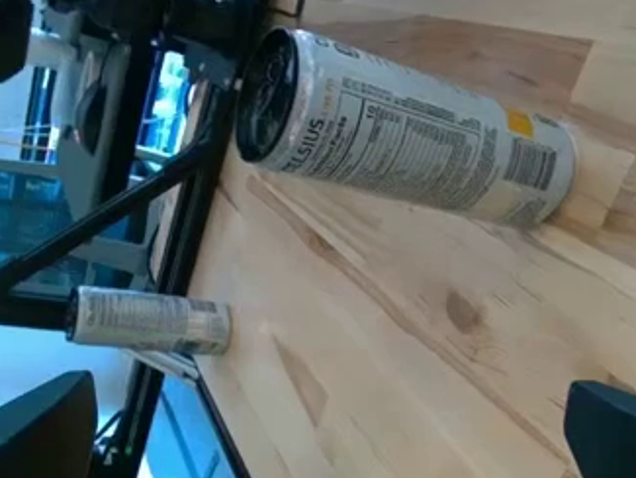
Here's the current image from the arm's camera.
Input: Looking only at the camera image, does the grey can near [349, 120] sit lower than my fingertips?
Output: no
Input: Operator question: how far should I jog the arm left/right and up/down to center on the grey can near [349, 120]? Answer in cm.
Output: right by 1.5, up by 3.3
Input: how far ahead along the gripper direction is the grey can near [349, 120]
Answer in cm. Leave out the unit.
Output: 16.1
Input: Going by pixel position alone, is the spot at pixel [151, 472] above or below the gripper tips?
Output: below
